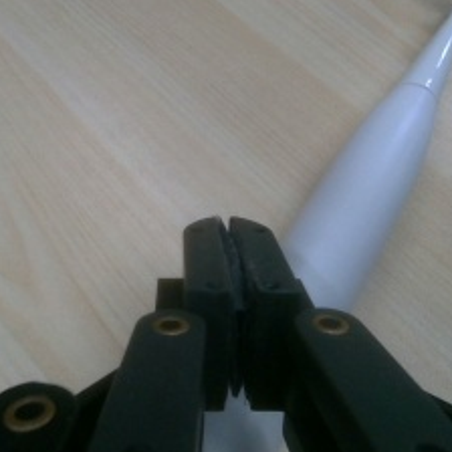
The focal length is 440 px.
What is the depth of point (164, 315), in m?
0.073
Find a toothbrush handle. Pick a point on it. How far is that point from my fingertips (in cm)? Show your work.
Where the fingertips would meet: pixel (217, 249), depth ≈ 11.2 cm
Toothbrush handle: pixel (335, 239), depth ≈ 12.0 cm
Ahead = object depth - fingertip depth = 12.0 - 11.2 = 0.8 cm
Right of the fingertips ≈ 3.3 cm
Down from the fingertips ≈ -0.2 cm
Total distance = √(ahead² + right² + down²) = √(0.8² + 3.3² + (-0.2)²) = 3.4 cm
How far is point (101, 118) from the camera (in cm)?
16.0
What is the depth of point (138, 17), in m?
0.182
